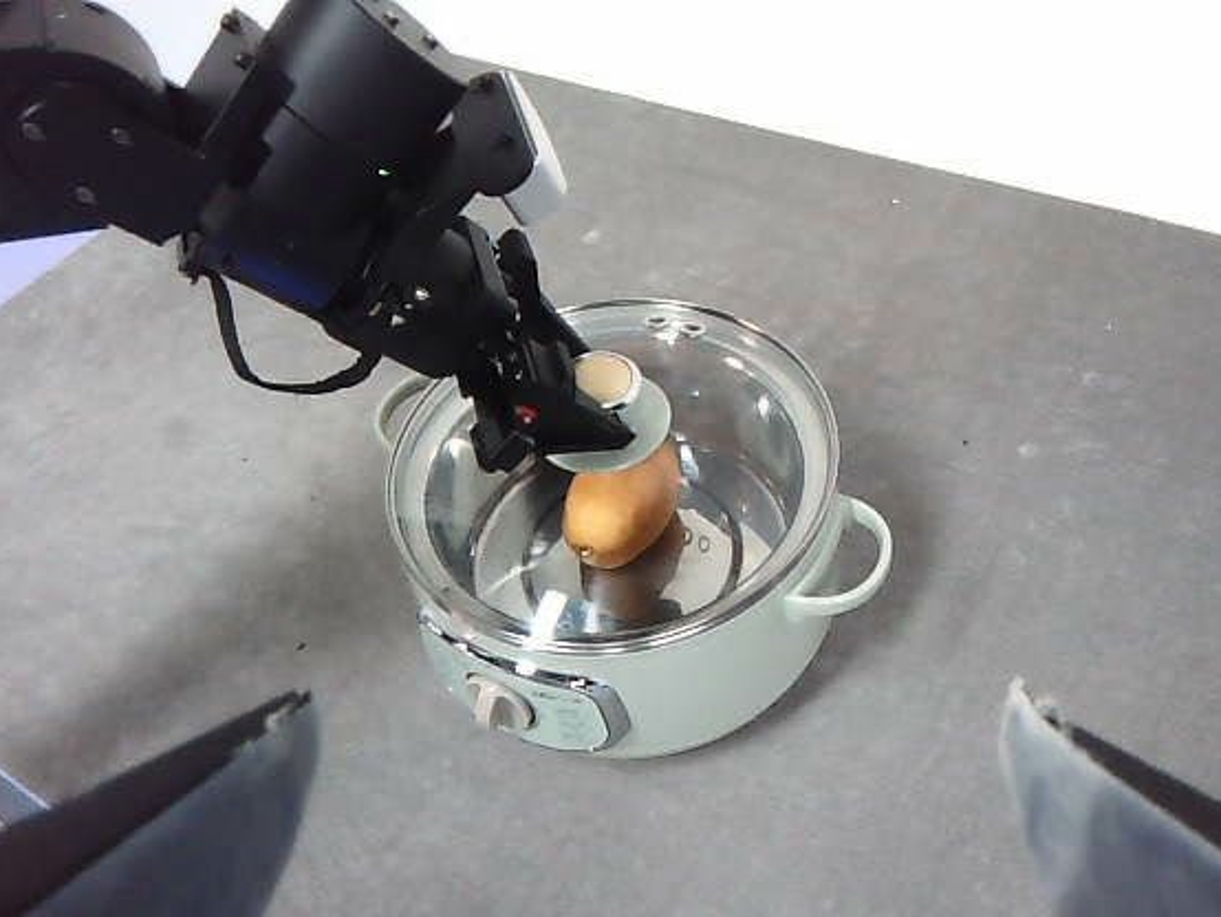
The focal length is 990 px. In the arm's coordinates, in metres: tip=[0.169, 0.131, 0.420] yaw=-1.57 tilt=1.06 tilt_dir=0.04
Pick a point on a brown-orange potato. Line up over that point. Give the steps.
Brown-orange potato: pixel (622, 508)
Going straight down, the gripper lands: below the image
Gap right in the image ≈ -0.052 m
Gap up in the image ≈ 0.289 m
Image right, in the arm's axes = (cos(yaw), sin(yaw)) = (cos(-1.57), sin(-1.57)) = (0.001, -1.000)
Image up, in the arm's axes = (-sin(yaw), cos(yaw)) = (1.000, 0.001)
Move = gap right × image right + gap up × image up = -0.052 × (0.001, -1.000) + 0.289 × (1.000, 0.001) = (0.289, 0.052) m
Goal = tip + move = (0.169, 0.131) + (0.289, 0.052) = (0.458, 0.183) m
Distance to move = √(0.289² + 0.052²) = 0.294 m
Already lined up (within 0.02 m)? 0.294 ≥ 0.02, so no
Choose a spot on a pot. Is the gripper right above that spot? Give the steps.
Pot: pixel (686, 673)
Going straight down, the gripper lands: below the image
Gap right in the image ≈ -0.016 m
Gap up in the image ≈ 0.185 m
Image right, in the arm's axes = (cos(yaw), sin(yaw)) = (cos(-1.57), sin(-1.57)) = (0.001, -1.000)
Image up, in the arm's axes = (-sin(yaw), cos(yaw)) = (1.000, 0.001)
Move = gap right × image right + gap up × image up = -0.016 × (0.001, -1.000) + 0.185 × (1.000, 0.001) = (0.185, 0.016) m
Goal = tip + move = (0.169, 0.131) + (0.185, 0.016) = (0.354, 0.147) m
Distance to move = √(0.185² + 0.016²) = 0.186 m
Lined up (within 0.02 m)? 0.186 ≥ 0.02, so no
